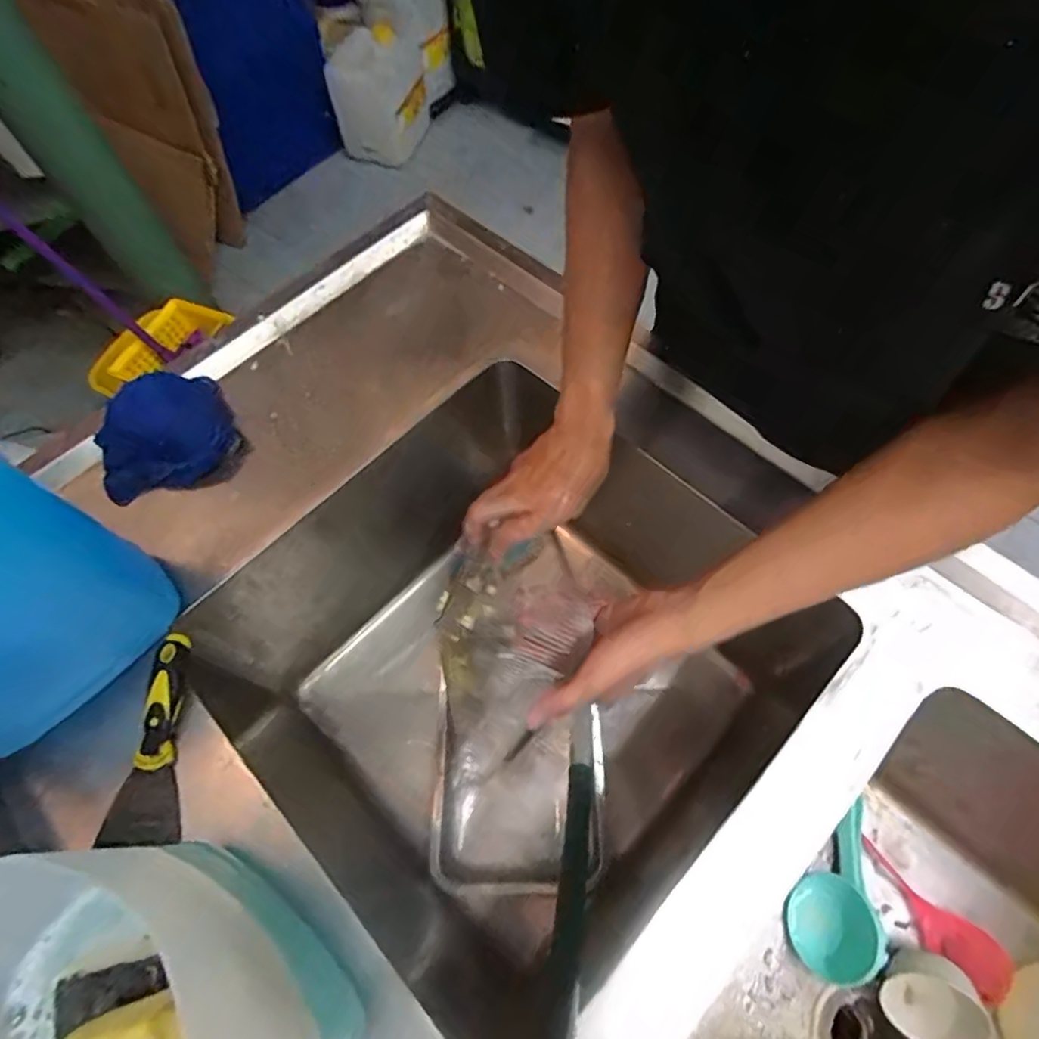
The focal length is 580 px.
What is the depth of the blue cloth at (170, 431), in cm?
60.4
